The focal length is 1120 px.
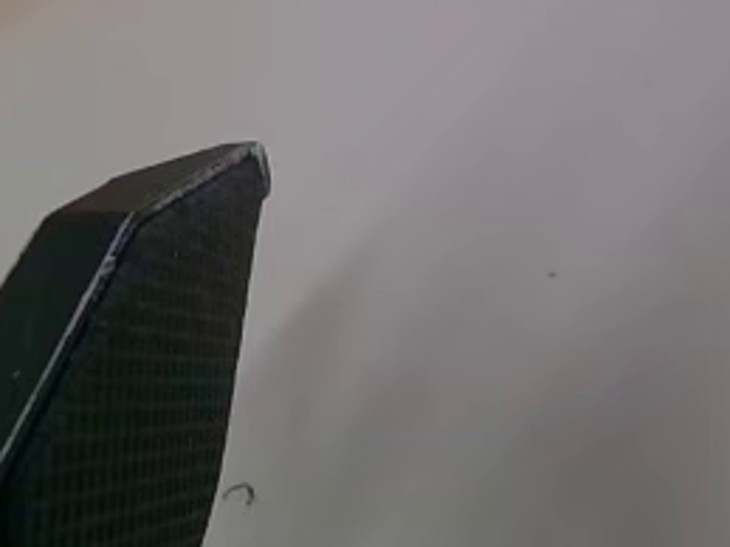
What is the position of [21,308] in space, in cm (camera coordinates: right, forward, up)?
(-2.1, 7.2, -0.2)

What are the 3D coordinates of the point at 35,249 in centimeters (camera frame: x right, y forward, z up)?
(-2.2, 7.7, 0.2)

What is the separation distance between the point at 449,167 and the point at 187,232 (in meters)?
0.10

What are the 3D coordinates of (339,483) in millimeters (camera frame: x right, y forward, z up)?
(-3, 145, -26)

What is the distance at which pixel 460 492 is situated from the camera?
144 mm

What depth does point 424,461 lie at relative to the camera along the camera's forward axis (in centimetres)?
14.6

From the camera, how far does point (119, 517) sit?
0.244ft

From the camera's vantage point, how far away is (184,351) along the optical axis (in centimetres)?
8.5

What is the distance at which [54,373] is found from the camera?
0.221 feet

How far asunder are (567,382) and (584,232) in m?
0.03

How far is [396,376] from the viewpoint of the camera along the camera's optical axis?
155 mm

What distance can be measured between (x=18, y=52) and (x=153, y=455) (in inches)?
6.10

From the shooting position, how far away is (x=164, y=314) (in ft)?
0.27

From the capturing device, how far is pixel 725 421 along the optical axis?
0.15m

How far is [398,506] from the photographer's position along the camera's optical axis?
0.467 feet
